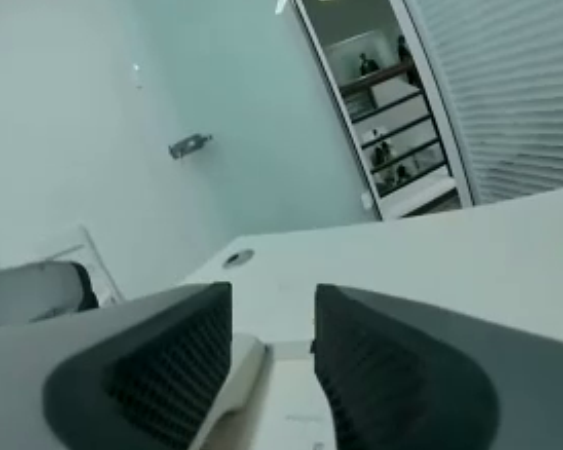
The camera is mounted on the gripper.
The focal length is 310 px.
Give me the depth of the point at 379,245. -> roughly 43.3 cm
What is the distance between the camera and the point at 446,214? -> roughly 40.7 cm
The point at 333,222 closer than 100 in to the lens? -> yes
